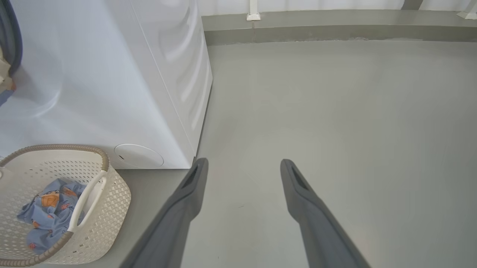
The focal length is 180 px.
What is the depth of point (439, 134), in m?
0.422
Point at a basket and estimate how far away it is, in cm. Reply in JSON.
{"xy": [112, 194], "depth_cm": 32.4}
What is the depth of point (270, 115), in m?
0.518
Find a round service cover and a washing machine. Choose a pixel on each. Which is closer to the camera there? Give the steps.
Round service cover: at (138, 156), depth ≈ 37.1 cm
Washing machine: at (93, 93), depth ≈ 25.4 cm
Compare the depths: 25.4 < 37.1
Answer: washing machine
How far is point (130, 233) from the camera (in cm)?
35.0
